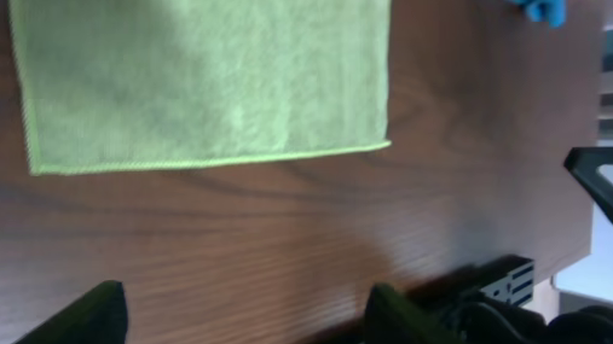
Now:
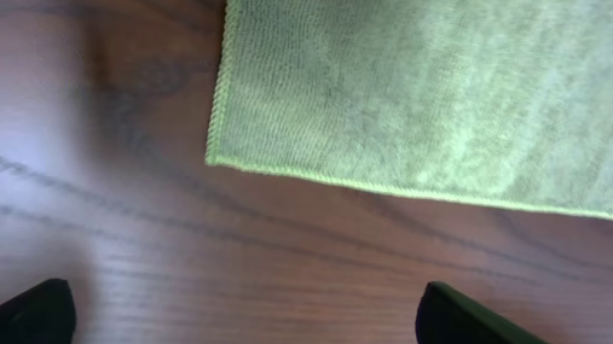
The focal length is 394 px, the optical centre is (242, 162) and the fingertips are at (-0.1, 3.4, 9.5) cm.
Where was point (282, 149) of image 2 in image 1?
[96, 150]
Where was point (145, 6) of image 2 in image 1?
out of view
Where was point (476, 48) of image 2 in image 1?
[221, 50]
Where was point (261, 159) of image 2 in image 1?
[81, 161]
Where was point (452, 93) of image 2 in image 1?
[216, 83]
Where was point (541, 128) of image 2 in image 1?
[290, 96]
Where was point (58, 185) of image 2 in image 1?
out of view
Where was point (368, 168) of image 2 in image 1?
[170, 149]
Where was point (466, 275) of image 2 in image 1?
[284, 221]
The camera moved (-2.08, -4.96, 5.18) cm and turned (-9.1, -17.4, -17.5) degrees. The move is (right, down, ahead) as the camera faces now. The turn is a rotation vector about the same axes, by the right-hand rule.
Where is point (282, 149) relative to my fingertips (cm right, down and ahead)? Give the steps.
In image 1: (96, 150)
Lens distortion: small
Without the rotation = (96, 150) rotated by (9.1, 17.4, 17.5) degrees = (238, 65)
Shift in y = 65 − 149 = -84 px
Pixels from centre = 65 − 162 = -97 px
Depth = (focal length × move down − pixels from centre × move ahead) ÷ shift = (394 × (-4.96) − (-97) × 5.18) ÷ (-84) = (-1954.24 − (-502.46)) ÷ (-84) = -1451.78 ÷ (-84) = 17.3 cm
Right of the camera = (x − centre x) × depth ÷ focal length = (282 − 242) × 17.3 ÷ 394 = 1.8 cm
Down from the camera = (y − centre y) × depth ÷ focal length = (149 − 162) × 17.3 ÷ 394 = -0.6 cm
Offset = (right, down, depth) − fingertips = (1.8, -0.6, 17.3) − (-0.1, 3.4, 9.5) = (1.9, -4.0, 7.8) cm
Is that point where the fingertips would close? no
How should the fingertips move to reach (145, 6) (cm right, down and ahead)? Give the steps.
In image 1: out of view, so can't triangulate
Depth ≈ 14.1 cm
Right of the camera = (x − centre x) × depth ÷ focal length = (145 − 242) × 14.1 ÷ 394 = -3.5 cm
Down from the camera = (y − centre y) × depth ÷ focal length = (6 − 162) × 14.1 ÷ 394 = -5.6 cm
Offset = (right, down, depth) − fingertips = (-3.5, -5.6, 14.1) − (-0.1, 3.4, 9.5) = (-3.4, -9.0, 4.6) cm
Is that point where the fingertips would close? no
